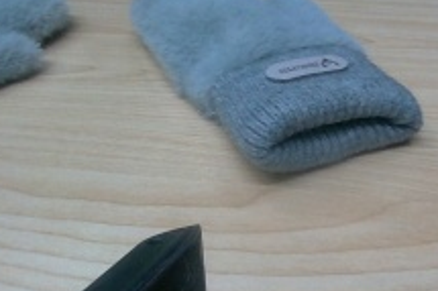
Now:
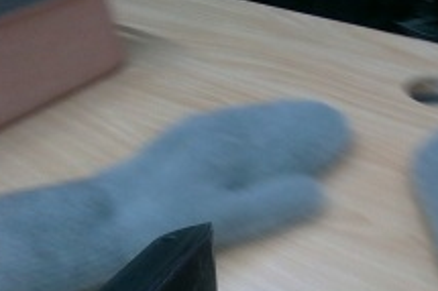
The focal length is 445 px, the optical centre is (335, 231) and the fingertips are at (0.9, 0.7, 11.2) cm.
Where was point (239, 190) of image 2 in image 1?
out of view
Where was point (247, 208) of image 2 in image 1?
out of view
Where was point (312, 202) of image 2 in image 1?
[27, 54]
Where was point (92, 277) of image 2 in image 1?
out of view
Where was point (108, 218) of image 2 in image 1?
out of view
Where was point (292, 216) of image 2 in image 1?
[6, 72]
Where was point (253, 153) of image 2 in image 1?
out of view
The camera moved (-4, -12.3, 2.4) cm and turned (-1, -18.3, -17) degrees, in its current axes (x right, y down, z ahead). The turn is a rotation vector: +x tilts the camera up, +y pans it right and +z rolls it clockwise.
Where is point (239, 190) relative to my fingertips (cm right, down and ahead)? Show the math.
Match in image 1: out of view, so can't triangulate
Depth by eye ≈ 26.0 cm
Right of the camera = (x - centre x) * depth / focal length = (239 - 335) * 26.0 / 445 = -5.6 cm
Down from the camera = (y - centre y) * depth / focal length = (190 - 231) * 26.0 / 445 = -2.4 cm
From the fingertips = (right, down, depth) - fingertips = (-5.6, -2.4, 26.0) - (0.9, 0.7, 11.2) = (-6.5, -3.1, 14.8) cm
Between the fingers? no
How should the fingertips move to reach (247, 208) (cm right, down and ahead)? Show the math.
Match in image 1: out of view, so can't triangulate
Depth by eye ≈ 24.8 cm
Right of the camera = (x - centre x) * depth / focal length = (247 - 335) * 24.8 / 445 = -4.9 cm
Down from the camera = (y - centre y) * depth / focal length = (208 - 231) * 24.8 / 445 = -1.3 cm
From the fingertips = (right, down, depth) - fingertips = (-4.9, -1.3, 24.8) - (0.9, 0.7, 11.2) = (-5.8, -2.0, 13.6) cm
Between the fingers? no
